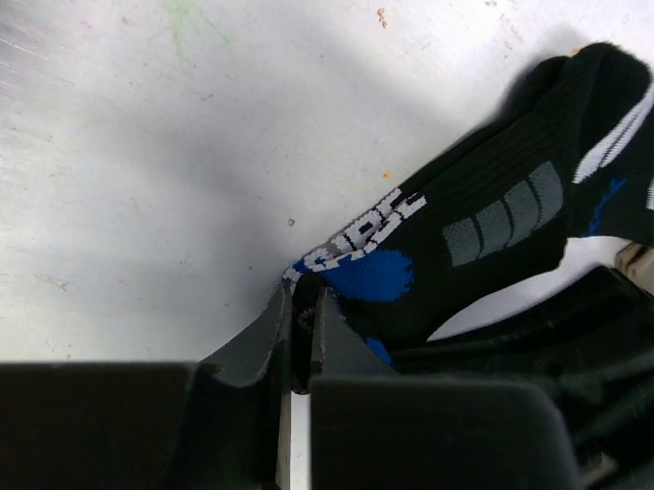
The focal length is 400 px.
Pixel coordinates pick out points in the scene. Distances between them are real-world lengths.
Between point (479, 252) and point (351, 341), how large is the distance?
110 mm

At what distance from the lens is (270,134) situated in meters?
0.13

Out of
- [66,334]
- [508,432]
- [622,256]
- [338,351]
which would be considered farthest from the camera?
[622,256]

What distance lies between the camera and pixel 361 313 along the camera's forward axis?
16.6cm

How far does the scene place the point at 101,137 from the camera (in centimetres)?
10.8

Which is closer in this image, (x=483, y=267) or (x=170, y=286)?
(x=170, y=286)

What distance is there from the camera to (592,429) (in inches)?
5.84

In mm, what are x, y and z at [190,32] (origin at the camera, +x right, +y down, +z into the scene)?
(-37, -58, 107)

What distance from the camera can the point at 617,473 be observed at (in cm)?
14.8

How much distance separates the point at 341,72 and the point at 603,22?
0.14 metres

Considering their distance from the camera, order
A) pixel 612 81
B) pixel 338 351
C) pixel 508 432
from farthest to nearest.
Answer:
pixel 612 81
pixel 338 351
pixel 508 432

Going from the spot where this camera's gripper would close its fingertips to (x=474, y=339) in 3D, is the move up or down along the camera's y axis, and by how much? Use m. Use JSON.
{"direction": "down", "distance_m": 0.023}

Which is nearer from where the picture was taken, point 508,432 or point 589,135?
point 508,432

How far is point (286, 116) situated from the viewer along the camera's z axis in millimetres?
130

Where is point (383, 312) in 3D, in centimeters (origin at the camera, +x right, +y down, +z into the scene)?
(2.5, 2.8, 17.1)

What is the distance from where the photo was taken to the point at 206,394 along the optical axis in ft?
0.11

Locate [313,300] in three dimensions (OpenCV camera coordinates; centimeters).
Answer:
(-0.4, 1.7, 12.6)

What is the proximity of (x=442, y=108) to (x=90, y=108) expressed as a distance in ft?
0.40

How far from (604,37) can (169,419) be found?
23.6 centimetres

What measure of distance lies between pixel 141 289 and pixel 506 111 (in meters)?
0.17

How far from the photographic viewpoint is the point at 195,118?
117mm

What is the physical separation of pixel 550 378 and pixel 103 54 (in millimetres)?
178

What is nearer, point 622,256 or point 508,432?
point 508,432

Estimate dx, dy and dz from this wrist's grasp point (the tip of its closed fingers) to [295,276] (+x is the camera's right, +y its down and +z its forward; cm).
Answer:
(-0.5, -0.7, 0.4)

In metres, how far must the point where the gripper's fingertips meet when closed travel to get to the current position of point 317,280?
0.006

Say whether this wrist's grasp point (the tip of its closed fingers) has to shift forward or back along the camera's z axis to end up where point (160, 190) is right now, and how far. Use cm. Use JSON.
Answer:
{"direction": "back", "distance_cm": 2.7}

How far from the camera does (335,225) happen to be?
160mm
